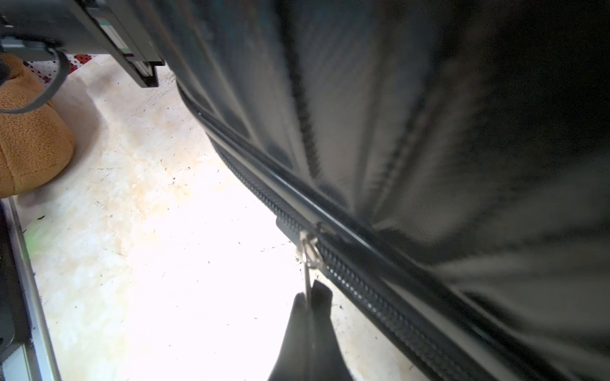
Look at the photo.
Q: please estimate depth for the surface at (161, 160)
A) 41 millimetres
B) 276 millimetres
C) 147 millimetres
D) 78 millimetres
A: B
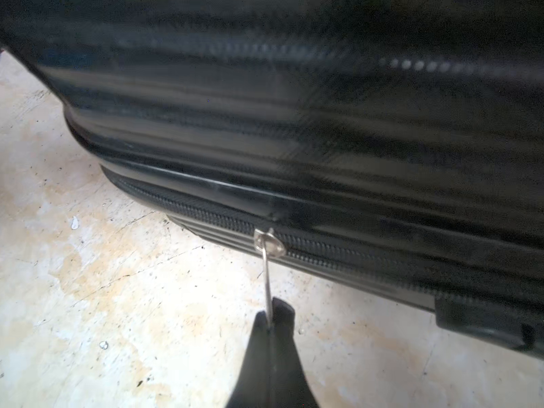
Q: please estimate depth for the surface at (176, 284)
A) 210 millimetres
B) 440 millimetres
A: A
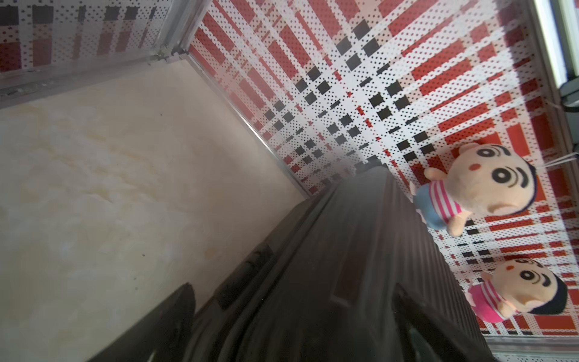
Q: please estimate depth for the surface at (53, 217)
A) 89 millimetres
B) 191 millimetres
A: B
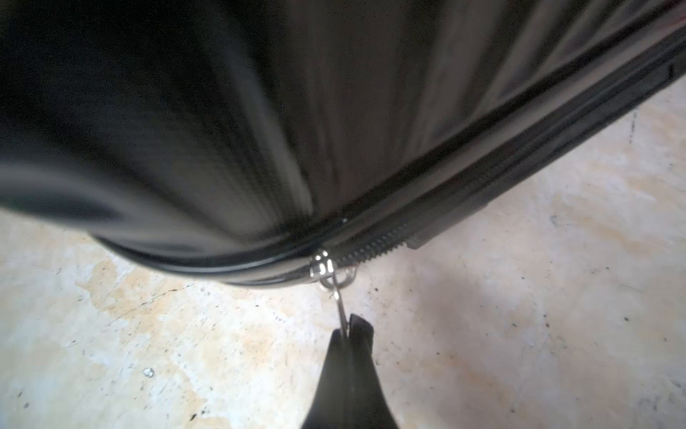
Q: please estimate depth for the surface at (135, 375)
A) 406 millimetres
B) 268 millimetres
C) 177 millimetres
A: C
